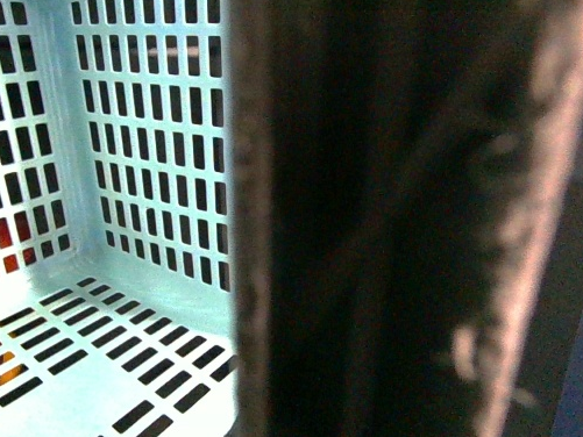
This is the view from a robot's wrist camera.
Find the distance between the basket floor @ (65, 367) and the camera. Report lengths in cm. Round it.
26 cm
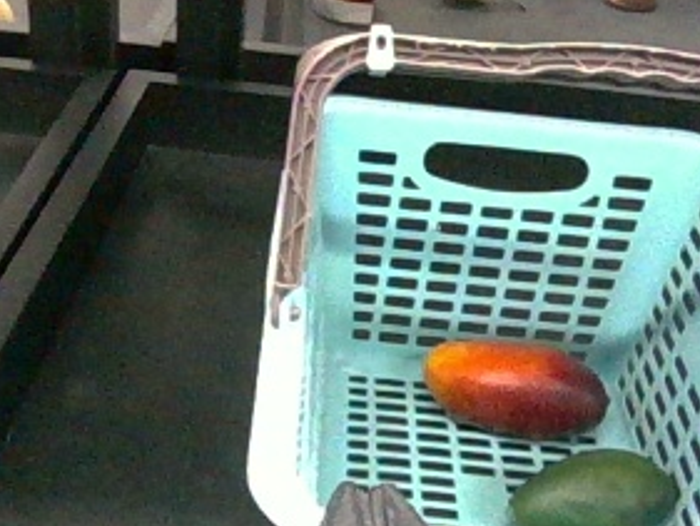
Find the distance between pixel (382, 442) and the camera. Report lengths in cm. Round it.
65 cm
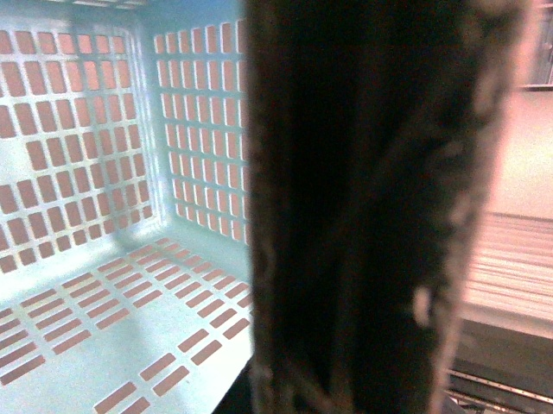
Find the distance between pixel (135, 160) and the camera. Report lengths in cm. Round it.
31 cm
